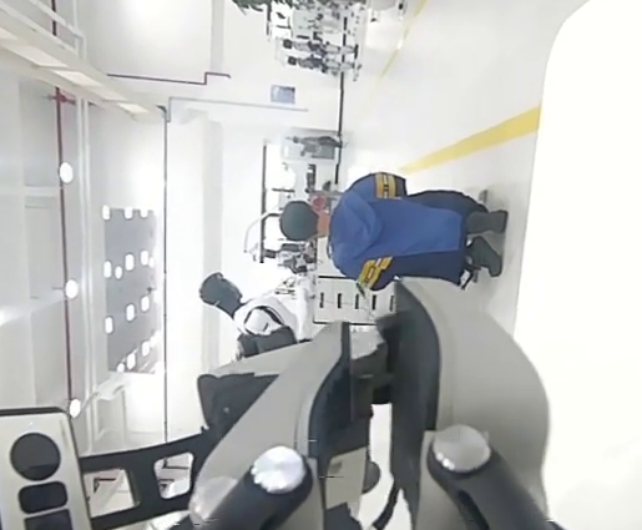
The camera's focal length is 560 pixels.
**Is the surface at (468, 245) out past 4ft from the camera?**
Yep

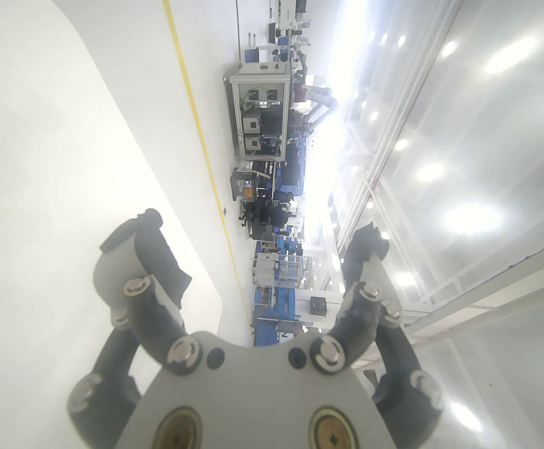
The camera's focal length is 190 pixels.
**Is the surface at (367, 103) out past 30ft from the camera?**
Nope

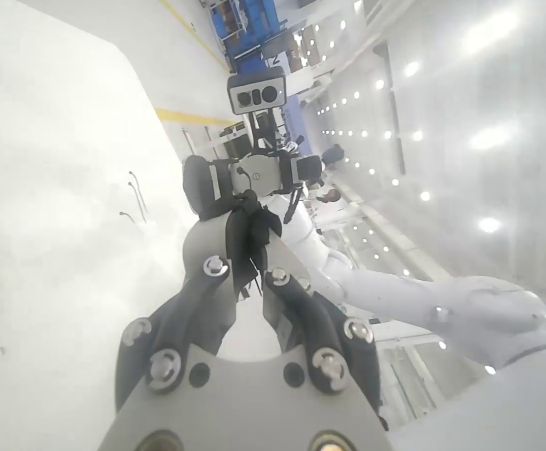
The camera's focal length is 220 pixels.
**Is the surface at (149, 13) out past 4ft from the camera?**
Yep

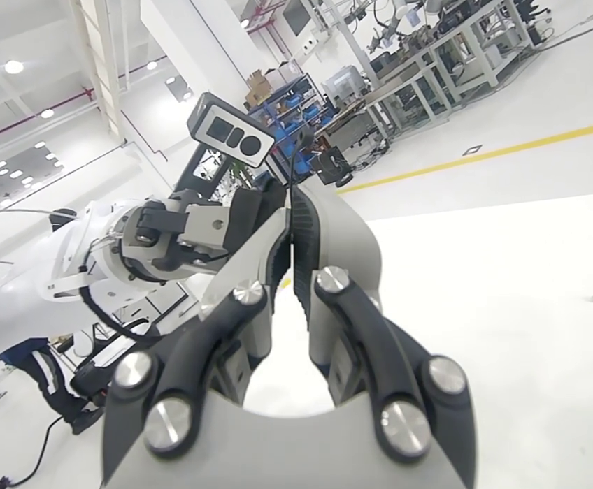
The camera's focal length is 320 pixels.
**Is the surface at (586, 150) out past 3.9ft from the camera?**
Yep

